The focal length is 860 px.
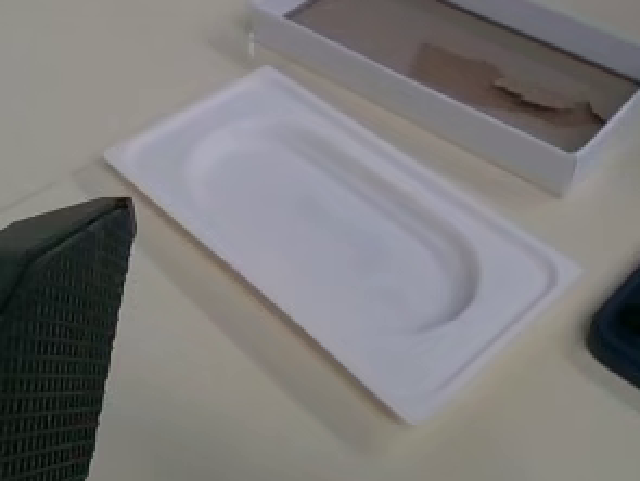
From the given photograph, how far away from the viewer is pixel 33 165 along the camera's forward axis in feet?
1.065

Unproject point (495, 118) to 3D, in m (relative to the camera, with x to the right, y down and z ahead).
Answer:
(0.074, -0.052, 0.353)

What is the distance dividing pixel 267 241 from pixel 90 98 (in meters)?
0.114

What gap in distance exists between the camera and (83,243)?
0.290 ft

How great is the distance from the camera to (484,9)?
405mm

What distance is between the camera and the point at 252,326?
0.894 ft

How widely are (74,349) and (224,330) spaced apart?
187mm

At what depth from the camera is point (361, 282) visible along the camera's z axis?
0.928ft

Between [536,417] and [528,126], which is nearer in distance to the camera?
[536,417]

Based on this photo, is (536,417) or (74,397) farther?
(536,417)

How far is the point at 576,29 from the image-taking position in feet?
1.251

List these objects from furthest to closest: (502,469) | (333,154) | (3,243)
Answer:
1. (333,154)
2. (502,469)
3. (3,243)

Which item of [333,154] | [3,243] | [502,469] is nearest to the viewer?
[3,243]

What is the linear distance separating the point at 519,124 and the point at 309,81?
3.59 inches

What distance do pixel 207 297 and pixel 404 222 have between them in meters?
0.075

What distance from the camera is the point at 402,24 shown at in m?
0.402

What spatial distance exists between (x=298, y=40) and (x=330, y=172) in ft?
0.276

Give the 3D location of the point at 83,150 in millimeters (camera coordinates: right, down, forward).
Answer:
(-91, -35, 331)

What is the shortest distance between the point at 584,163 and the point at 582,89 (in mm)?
63

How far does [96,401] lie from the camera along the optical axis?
0.094 m

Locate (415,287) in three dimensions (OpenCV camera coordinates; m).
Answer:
(0.031, 0.015, 0.283)

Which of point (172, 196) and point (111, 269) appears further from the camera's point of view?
point (172, 196)

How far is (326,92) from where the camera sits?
360 millimetres
